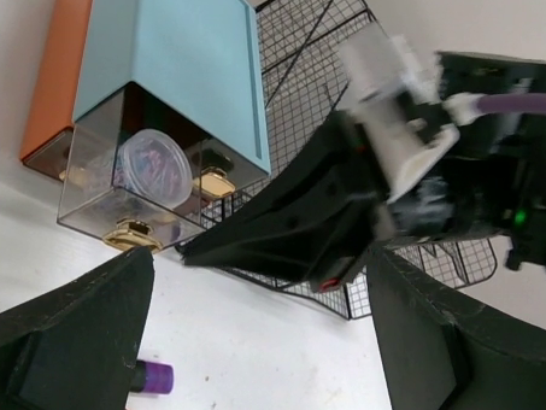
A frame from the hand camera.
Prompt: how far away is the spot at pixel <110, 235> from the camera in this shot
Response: The depth is 31.3 centimeters.

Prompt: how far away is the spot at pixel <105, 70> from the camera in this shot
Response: The depth is 35.0 centimeters.

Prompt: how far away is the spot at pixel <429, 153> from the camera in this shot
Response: The depth is 22.7 centimeters.

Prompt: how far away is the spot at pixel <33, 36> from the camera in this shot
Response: The depth is 45.3 centimeters.

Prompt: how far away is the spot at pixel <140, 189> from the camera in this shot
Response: The depth is 31.3 centimeters.

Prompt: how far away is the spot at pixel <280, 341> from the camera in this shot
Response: The depth is 61.2 centimeters.

